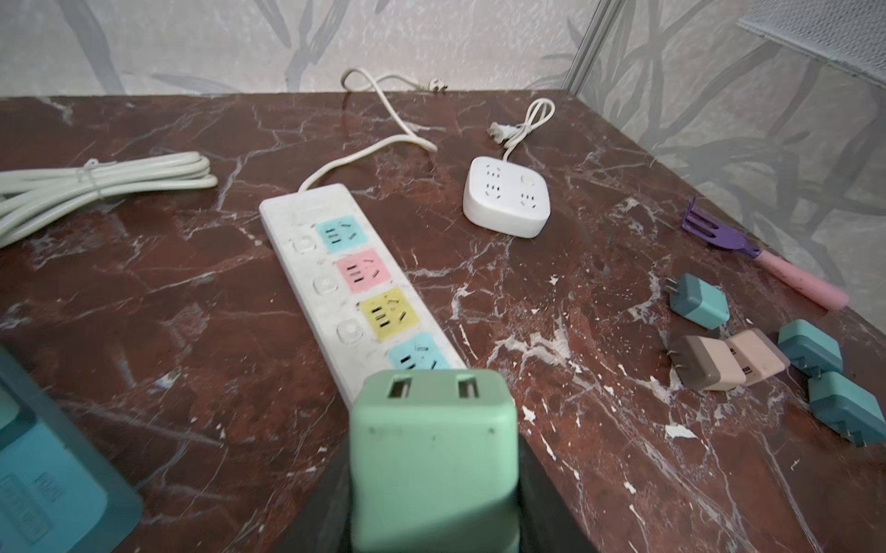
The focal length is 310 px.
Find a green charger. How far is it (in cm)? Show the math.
Pixel: (435, 465)
Edge pixels: (350, 462), (518, 461)
Size in the image = √((518 − 350)² + (462 − 461)²) = 168 px
Real size ≈ 3.9 cm
Distance from the camera = focal length × real size ÷ size in the image = 310 × 3.9 ÷ 168 = 7.2 cm
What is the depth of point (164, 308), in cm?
23.0
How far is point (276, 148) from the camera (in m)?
0.36
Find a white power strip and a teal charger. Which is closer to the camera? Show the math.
White power strip: pixel (374, 325), depth ≈ 22.3 cm
Teal charger: pixel (699, 304), depth ≈ 32.2 cm
Compare the depths: 22.3 < 32.2
Answer: white power strip
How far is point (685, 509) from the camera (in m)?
0.22
